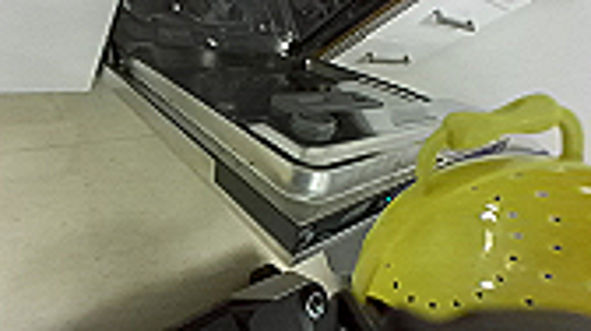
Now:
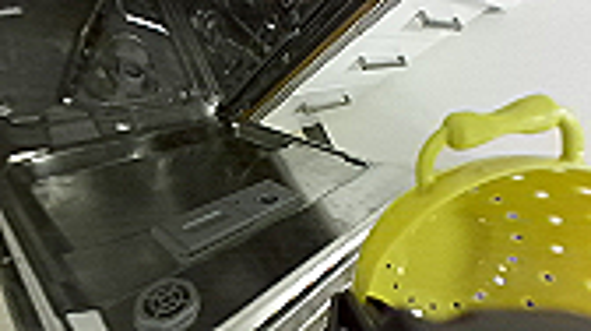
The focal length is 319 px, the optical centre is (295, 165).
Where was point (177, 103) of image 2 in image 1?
[257, 34]
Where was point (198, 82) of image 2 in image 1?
[276, 19]
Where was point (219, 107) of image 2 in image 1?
[292, 44]
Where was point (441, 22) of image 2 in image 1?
out of view
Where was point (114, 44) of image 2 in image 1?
out of view
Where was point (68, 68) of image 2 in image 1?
out of view
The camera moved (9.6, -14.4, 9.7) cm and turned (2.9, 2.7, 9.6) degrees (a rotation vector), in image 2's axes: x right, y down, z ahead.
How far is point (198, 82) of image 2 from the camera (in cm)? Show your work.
In image 1: (276, 19)
Lens distortion: small
With the camera's turn undone = (276, 19) rotated by (-2.9, -2.7, -9.6) degrees = (239, 44)
Disparity in x = 239 - 198 = 41 px
Pixels from centre = 239 - 295 = -56 px
Depth = (focal length · move right - pixels from centre · move ahead) / disparity = (319 · 9.6 - (-56) · 9.7) / 41 = (3062.4 - (-543.2)) / 41 = 3605.6 / 41 = 87.9 cm
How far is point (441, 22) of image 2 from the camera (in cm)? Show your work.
In image 1: out of view, so can't triangulate
Depth ≈ 72.5 cm
